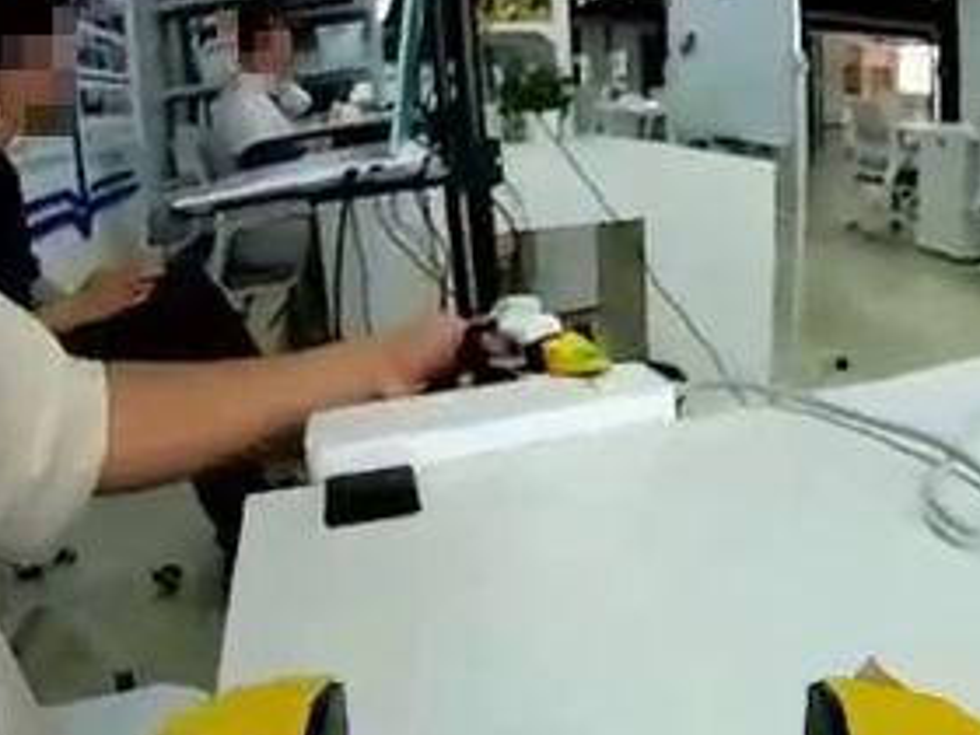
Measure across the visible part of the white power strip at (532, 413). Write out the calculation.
Real span: about 22.3 cm
Opposite edges: (305, 452), (674, 390)
Apparent span = sqrt((674 - 305)^2 + (452 - 390)^2) = 374 px
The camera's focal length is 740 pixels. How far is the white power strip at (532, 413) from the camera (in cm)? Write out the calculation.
Distance = focal length * real span / apparent span = 740 * 22.3 / 374 = 44.1 cm
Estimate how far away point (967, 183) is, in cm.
351.5
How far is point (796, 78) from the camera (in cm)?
202.7
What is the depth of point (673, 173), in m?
1.830
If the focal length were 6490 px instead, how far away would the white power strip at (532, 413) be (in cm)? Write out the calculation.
Distance = focal length * real span / apparent span = 6490 * 22.3 / 374 = 387.0 cm
